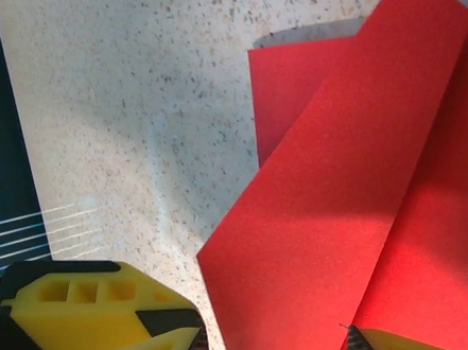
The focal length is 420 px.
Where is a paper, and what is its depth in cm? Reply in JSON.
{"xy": [288, 261], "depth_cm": 12.3}
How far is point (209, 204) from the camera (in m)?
0.194
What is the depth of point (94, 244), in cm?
39.4
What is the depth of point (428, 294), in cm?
11.0
